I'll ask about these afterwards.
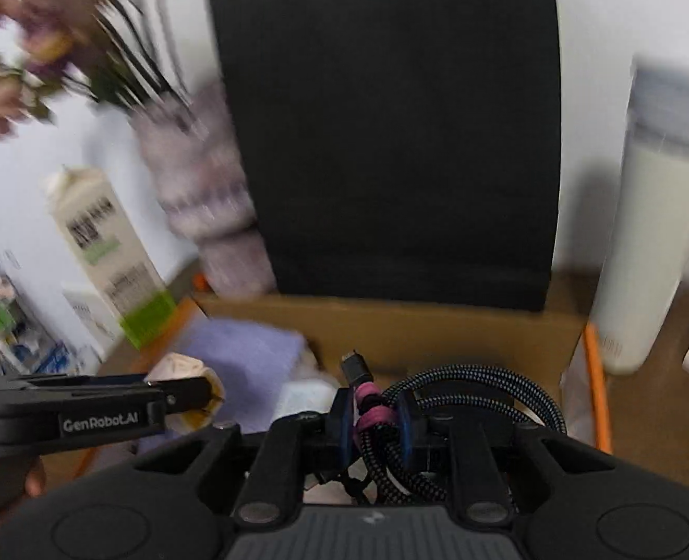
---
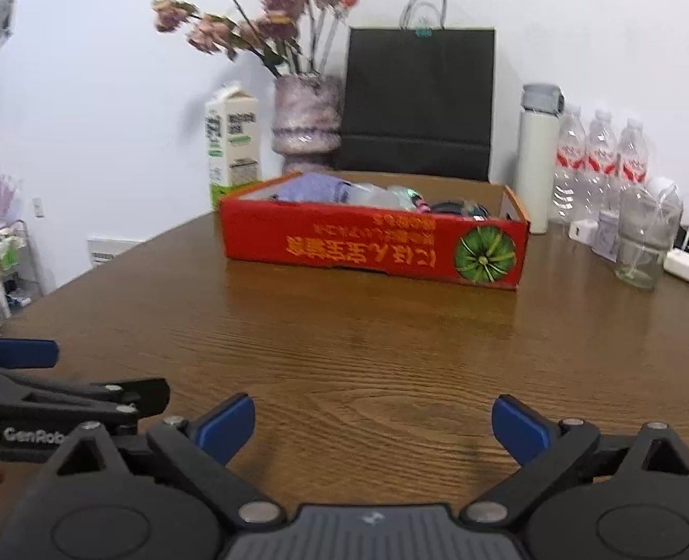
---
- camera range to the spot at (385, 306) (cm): 33
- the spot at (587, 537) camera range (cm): 4
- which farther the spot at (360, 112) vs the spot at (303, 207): spot at (360, 112)
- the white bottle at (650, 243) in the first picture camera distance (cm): 19
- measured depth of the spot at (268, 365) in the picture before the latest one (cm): 27
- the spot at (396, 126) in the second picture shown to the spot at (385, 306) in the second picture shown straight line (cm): 39
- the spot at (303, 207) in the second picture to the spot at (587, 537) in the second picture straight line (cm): 37
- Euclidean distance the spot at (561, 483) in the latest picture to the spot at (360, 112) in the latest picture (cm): 64
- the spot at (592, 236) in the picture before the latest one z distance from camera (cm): 34
